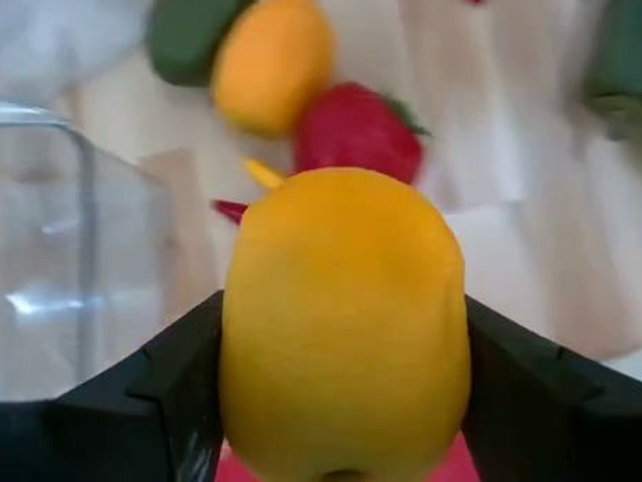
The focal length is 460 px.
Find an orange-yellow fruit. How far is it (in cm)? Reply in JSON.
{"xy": [344, 364], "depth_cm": 7.4}
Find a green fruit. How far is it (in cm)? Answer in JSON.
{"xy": [198, 6], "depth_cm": 24.0}
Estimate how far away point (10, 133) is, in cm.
31.3
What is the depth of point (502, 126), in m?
0.25
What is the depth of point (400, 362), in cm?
7.5
